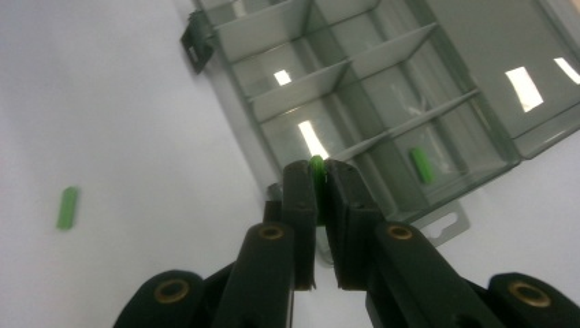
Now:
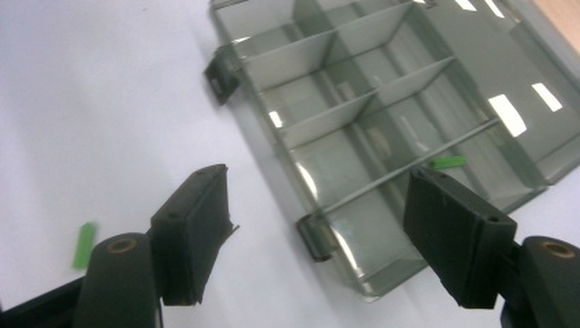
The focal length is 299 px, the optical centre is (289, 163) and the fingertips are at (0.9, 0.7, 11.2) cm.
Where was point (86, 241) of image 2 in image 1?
[69, 204]
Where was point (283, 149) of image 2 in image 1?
[254, 119]
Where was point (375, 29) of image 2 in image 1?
out of view
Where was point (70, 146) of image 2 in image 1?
[53, 114]
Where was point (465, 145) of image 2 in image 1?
[447, 116]
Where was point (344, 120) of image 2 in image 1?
[321, 90]
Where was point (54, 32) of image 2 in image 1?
out of view
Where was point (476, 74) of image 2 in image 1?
[458, 41]
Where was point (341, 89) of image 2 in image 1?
[321, 58]
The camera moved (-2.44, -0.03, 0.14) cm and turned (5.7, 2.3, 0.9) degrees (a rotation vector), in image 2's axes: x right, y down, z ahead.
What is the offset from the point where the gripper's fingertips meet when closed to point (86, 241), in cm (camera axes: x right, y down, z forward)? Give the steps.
Match in image 1: (69, 204)
Lens distortion: small
Without the rotation = (69, 204) rotated by (-5.7, -2.3, -0.9) degrees = (46, 240)
Shift in x = 46 - 86 = -40 px
Pixels from centre = 46 - 289 = -243 px
Depth = (focal length * move right - pixels from centre * move ahead) / shift = (299 * (-2.44) - (-243) * 0.14) / (-40) = (-729.56 - (-34.02)) / (-40) = -695.54 / (-40) = 17.4 cm
Right of the camera = (x - centre x) * depth / focal length = (86 - 289) * 17.4 / 299 = -11.8 cm
Down from the camera = (y - centre y) * depth / focal length = (241 - 163) * 17.4 / 299 = 4.5 cm
From the fingertips = (right, down, depth) - fingertips = (-11.8, 4.5, 17.4) - (0.9, 0.7, 11.2) = (-12.7, 3.8, 6.2) cm
Would the fingertips close on that exact spot? no
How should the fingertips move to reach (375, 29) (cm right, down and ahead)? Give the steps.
Match in image 1: out of view, so can't triangulate
Estimated depth ~ 20.8 cm
Right of the camera ~ 6.0 cm
Down from the camera ~ -9.5 cm
From the fingertips = (right, down, depth) - fingertips = (6.0, -9.5, 20.8) - (0.9, 0.7, 11.2) = (5.1, -10.2, 9.6) cm
Would the fingertips close on that exact spot? no
